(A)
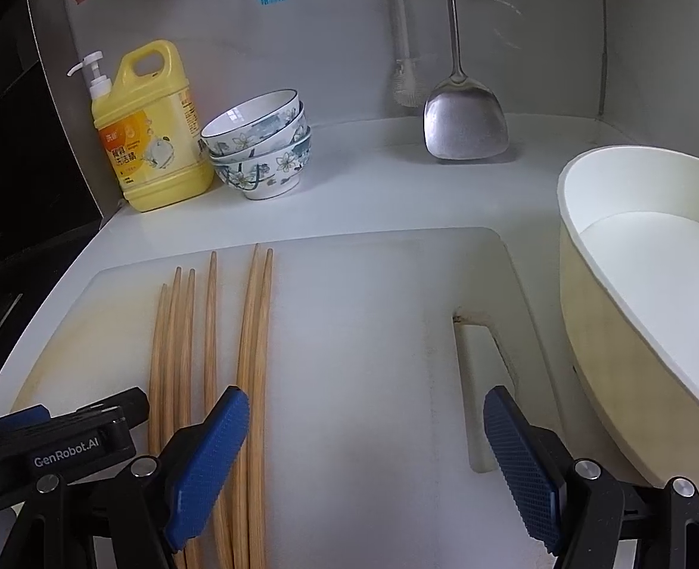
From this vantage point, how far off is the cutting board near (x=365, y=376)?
18.5 cm

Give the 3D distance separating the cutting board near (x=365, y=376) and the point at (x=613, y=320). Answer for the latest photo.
12.2 cm

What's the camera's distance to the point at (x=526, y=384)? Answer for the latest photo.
16.5 cm

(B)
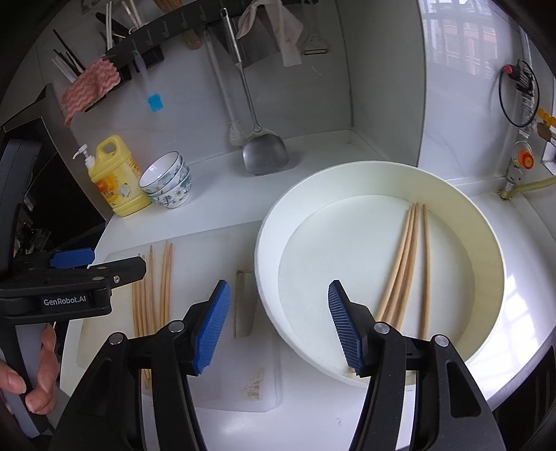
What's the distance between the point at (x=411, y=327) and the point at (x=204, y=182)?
52.0 cm

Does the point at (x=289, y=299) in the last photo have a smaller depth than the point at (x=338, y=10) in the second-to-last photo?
yes

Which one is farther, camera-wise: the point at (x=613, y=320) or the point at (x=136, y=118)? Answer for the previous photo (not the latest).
the point at (x=136, y=118)

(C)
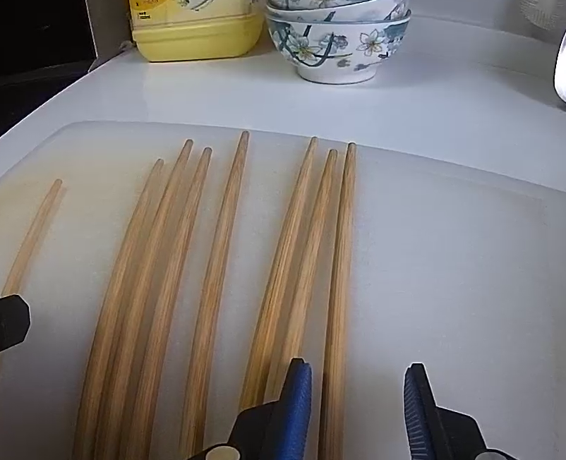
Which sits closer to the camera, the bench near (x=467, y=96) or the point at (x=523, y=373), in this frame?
the point at (x=523, y=373)

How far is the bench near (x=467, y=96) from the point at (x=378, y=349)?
26.4 cm

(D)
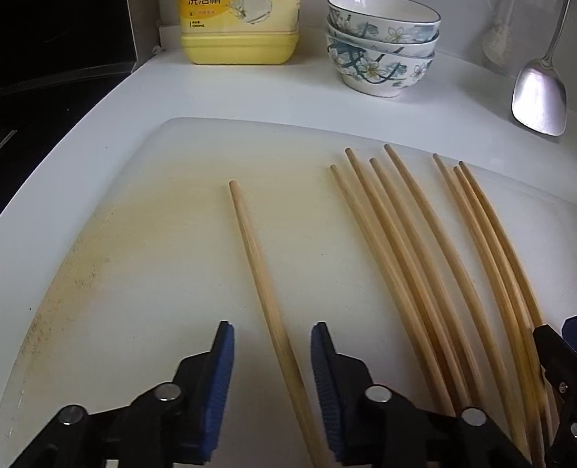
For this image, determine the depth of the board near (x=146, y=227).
16.7 cm

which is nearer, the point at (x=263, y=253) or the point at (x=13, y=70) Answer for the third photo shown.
the point at (x=263, y=253)

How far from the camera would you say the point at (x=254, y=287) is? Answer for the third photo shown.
16.2 cm

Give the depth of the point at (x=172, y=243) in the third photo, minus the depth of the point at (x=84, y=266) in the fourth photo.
3.5 cm

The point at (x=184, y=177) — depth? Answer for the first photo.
43.6 cm

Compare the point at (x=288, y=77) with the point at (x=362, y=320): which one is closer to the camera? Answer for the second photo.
the point at (x=362, y=320)

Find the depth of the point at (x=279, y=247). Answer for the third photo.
17.4 cm

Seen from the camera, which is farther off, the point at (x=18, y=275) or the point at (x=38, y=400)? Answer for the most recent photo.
the point at (x=18, y=275)

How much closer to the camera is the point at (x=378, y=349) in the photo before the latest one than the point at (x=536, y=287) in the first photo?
8.9 cm

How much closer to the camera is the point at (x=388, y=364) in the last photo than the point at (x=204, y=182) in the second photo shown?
38.1 cm

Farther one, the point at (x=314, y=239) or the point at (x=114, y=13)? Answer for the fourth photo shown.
the point at (x=114, y=13)

